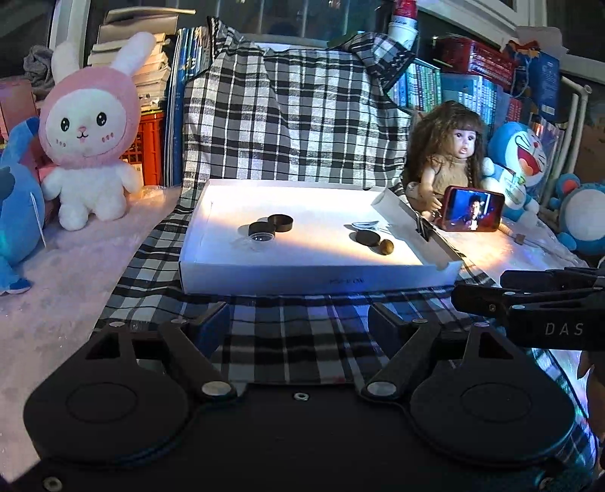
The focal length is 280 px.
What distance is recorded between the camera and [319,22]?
0.627 meters

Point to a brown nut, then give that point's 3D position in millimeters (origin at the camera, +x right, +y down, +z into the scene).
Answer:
[387,247], at (107, 11, 340)

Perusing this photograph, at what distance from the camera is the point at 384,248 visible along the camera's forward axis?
0.341m

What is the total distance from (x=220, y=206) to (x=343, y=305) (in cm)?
23.9

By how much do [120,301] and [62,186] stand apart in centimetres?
25.2

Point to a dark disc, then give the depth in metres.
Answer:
[368, 237], 0.364 metres

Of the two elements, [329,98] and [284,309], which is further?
[329,98]

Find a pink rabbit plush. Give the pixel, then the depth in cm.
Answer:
(91, 129), 27.6 cm

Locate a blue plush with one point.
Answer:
(15,197)

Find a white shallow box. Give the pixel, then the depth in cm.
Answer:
[303, 278], 25.4 cm

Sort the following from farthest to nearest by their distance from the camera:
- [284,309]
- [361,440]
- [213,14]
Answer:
[213,14], [284,309], [361,440]

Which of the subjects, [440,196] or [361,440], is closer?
[361,440]

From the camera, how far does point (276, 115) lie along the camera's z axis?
1.396 feet

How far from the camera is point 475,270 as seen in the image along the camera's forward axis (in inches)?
12.84

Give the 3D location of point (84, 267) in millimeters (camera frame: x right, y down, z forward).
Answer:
(-247, 33, 252)

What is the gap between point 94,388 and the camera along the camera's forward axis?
48 mm

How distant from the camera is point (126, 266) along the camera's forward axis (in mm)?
267

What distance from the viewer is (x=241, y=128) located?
0.423 meters

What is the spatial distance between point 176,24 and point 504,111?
31.57 inches

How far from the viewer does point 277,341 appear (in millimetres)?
213

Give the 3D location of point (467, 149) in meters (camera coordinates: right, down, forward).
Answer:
(0.314, -0.167, 0.448)
